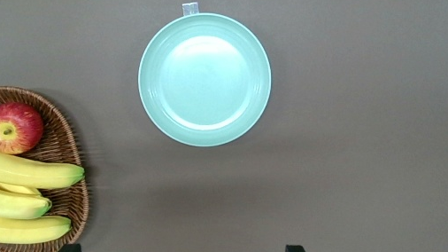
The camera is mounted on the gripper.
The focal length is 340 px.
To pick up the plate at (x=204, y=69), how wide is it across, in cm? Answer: about 19.6 cm
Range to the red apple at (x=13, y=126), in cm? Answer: about 47.7 cm
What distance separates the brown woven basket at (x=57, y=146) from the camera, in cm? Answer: about 53.7 cm
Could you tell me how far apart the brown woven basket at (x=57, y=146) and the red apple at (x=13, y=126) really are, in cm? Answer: about 7.7 cm
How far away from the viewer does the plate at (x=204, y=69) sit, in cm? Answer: about 52.7 cm
